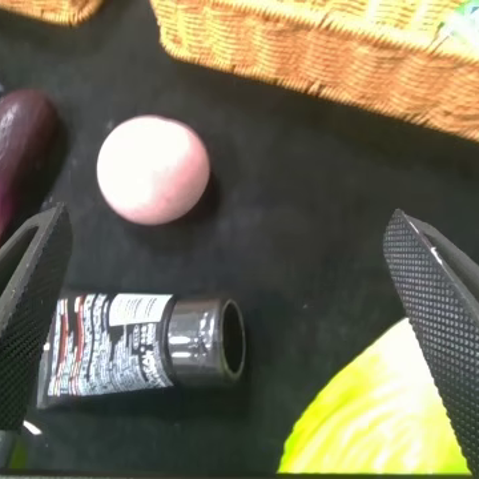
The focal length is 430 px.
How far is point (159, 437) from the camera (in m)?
0.247
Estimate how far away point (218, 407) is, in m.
0.245
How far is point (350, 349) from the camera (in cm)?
23.7
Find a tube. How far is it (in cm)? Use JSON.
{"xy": [132, 341], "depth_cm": 23.0}
